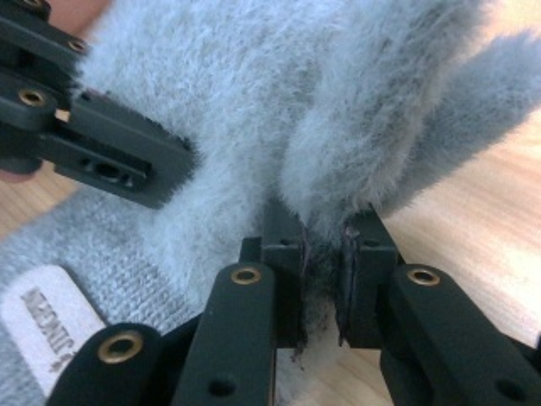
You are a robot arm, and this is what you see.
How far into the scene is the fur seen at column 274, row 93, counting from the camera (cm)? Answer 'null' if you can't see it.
The fur seen at column 274, row 93 sits 12 cm from the camera.

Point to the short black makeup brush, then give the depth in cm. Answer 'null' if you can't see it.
null

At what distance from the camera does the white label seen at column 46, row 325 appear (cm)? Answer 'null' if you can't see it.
Along the camera's viewing axis, the white label seen at column 46, row 325 is 14 cm out.

